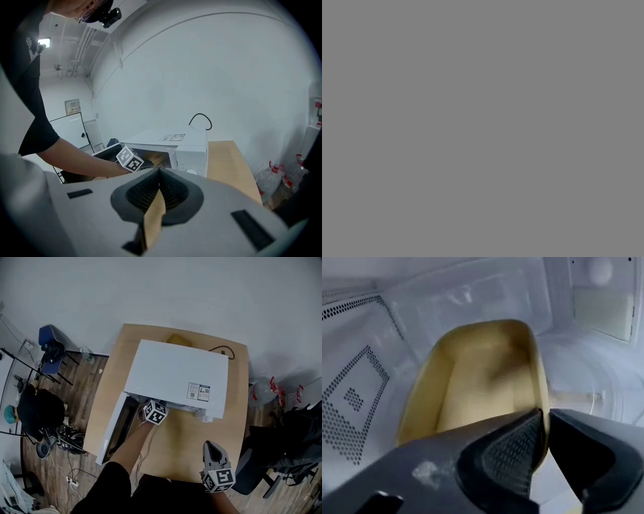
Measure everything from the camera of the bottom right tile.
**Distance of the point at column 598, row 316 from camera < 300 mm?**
Yes.

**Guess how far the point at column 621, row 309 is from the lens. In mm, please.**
101 mm.

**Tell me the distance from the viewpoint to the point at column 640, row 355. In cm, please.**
10.7 cm.

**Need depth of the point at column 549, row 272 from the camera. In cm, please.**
18.6 cm.

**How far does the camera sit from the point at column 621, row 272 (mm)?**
74 mm.

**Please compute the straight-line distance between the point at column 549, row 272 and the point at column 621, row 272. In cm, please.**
14.4 cm.

